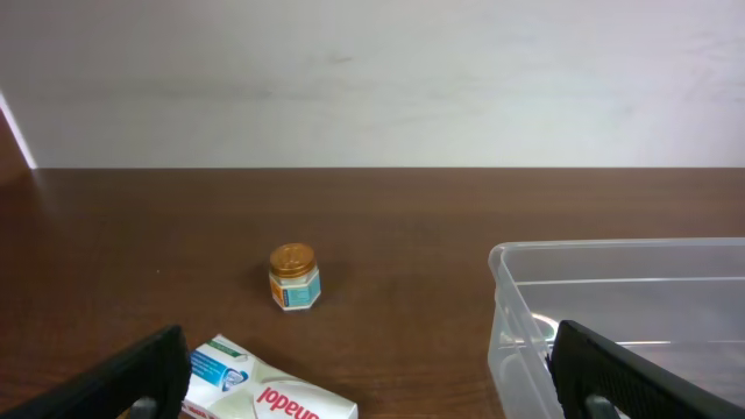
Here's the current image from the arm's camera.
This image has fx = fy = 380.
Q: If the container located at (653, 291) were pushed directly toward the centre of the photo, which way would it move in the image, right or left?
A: Left
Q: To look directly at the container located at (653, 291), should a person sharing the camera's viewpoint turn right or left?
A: Right
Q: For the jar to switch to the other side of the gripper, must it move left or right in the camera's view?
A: Right
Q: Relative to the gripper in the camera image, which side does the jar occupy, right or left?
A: Left
